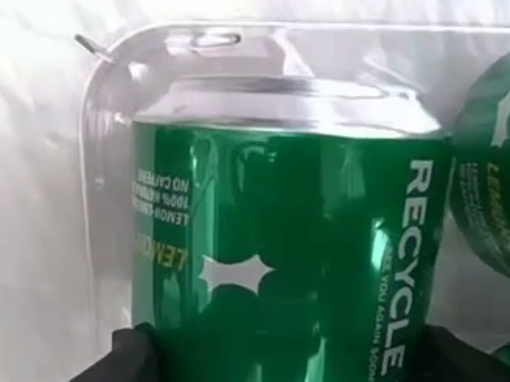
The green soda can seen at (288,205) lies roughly 0.041m from the fingertips.
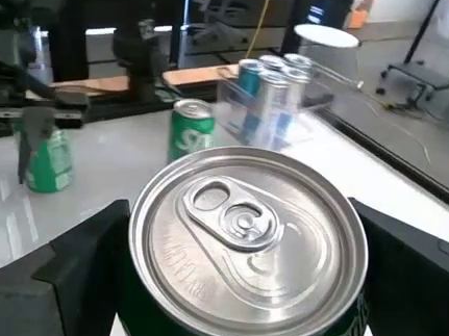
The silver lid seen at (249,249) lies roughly 0.022m from the fingertips.
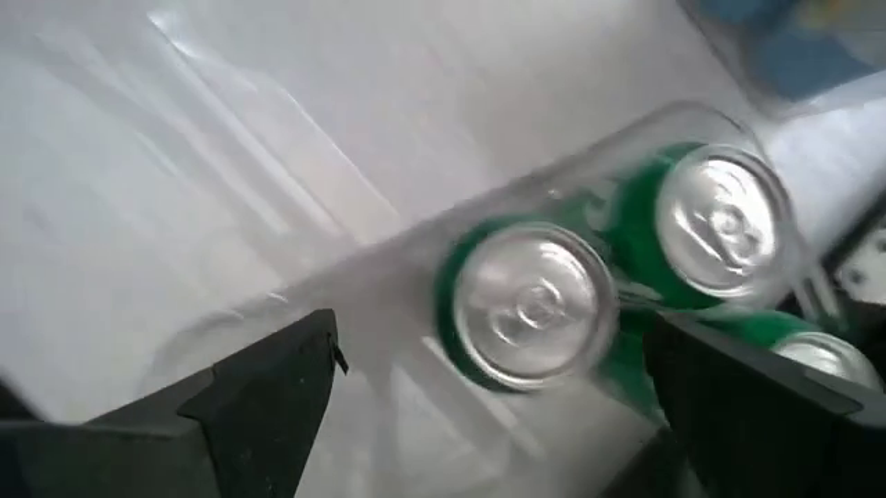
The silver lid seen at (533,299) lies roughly 0.045m from the fingertips.
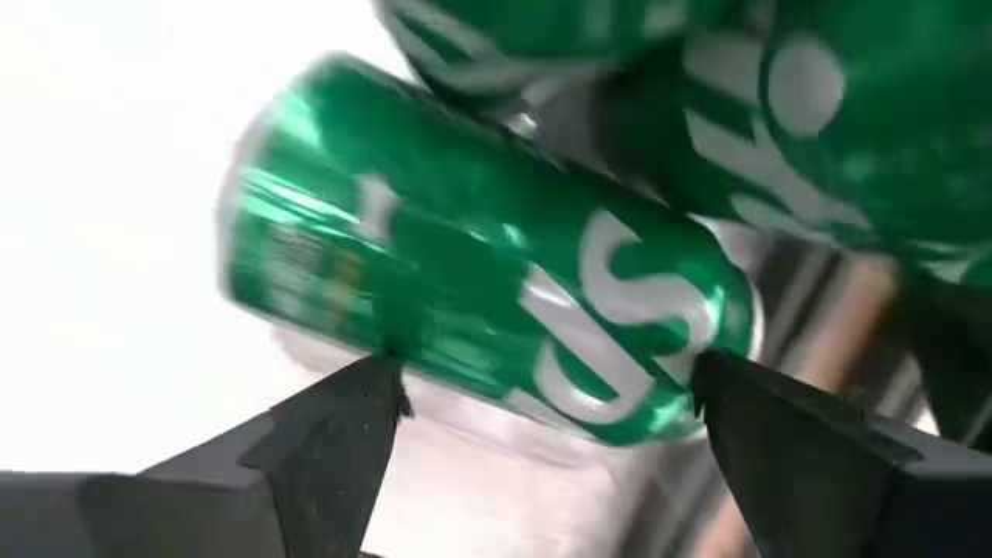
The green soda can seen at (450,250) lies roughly 0.036m from the fingertips.
